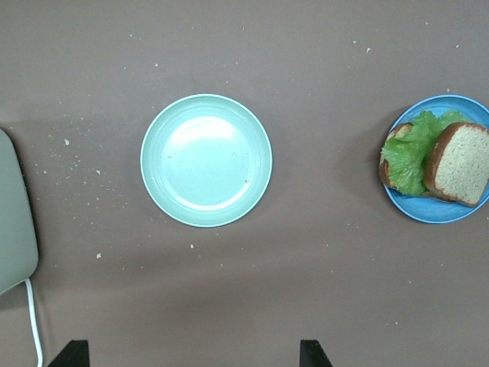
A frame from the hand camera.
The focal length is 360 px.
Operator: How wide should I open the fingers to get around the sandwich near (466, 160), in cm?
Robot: About 17.1cm.
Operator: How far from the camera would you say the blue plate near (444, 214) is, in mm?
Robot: About 569mm.
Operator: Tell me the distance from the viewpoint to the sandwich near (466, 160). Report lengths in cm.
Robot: About 50.5cm.
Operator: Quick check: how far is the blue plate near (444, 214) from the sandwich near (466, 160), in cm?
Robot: About 10.0cm.
